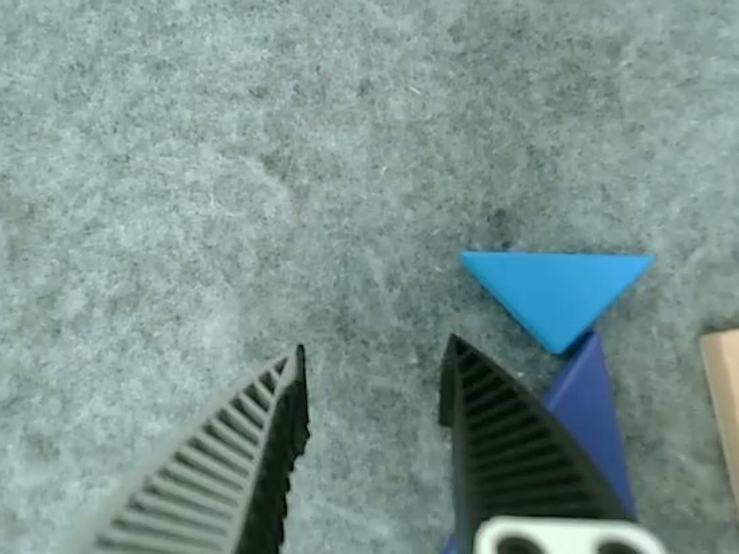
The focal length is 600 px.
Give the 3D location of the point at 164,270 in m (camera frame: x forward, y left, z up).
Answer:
(0.157, 0.053, 0.002)

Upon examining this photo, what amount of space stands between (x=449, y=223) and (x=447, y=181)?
11 mm

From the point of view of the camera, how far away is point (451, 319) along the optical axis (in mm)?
155

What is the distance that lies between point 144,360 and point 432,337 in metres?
0.07

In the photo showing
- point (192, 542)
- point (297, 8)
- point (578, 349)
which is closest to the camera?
point (192, 542)

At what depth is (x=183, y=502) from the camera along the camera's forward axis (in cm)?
8.5

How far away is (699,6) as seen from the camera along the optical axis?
17.0 centimetres

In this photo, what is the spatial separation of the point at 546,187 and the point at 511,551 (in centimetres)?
10.6

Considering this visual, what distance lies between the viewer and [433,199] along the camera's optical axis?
160 millimetres

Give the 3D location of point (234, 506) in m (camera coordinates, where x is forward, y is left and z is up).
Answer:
(0.084, 0.019, -0.032)

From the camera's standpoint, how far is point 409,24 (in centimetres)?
17.0

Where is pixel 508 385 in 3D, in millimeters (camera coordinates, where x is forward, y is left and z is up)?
(112, -26, -20)

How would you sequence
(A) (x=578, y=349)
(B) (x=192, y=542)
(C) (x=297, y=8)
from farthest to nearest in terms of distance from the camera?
(C) (x=297, y=8) > (A) (x=578, y=349) > (B) (x=192, y=542)

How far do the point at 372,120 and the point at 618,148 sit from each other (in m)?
0.07

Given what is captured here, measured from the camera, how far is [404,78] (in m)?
0.17

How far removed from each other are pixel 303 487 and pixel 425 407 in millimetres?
36

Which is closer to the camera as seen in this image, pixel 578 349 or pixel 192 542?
pixel 192 542

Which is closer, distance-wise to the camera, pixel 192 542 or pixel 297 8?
pixel 192 542

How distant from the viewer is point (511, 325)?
15.4cm

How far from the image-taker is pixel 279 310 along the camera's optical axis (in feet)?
0.51

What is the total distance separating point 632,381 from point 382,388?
0.06 m

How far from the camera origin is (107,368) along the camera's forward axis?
0.500ft
